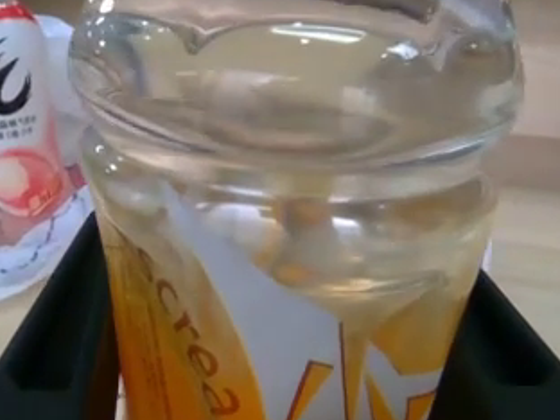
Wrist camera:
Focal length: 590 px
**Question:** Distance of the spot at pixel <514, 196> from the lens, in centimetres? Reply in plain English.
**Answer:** In camera coordinates, the spot at pixel <514, 196> has a depth of 51.5 cm.

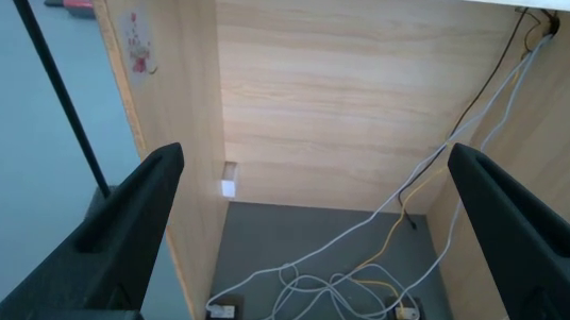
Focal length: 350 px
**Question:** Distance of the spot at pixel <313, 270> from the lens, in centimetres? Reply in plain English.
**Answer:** In camera coordinates, the spot at pixel <313, 270> has a depth of 116.3 cm.

